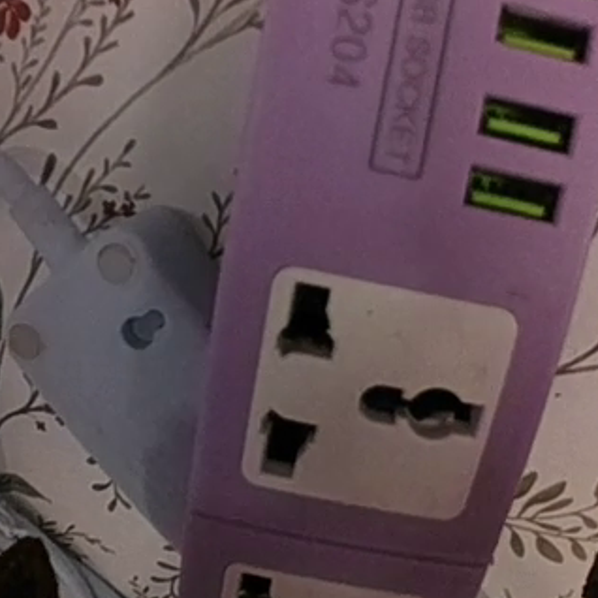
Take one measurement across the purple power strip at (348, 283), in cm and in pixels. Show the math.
Real size ≈ 4.7 cm
Opposite edges: (223, 262), (566, 322)
Size in pixels = √((566 − 223)² + (322 − 262)²) = 348 px
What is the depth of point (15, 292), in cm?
16.9
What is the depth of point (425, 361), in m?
0.086
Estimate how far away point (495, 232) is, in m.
0.082
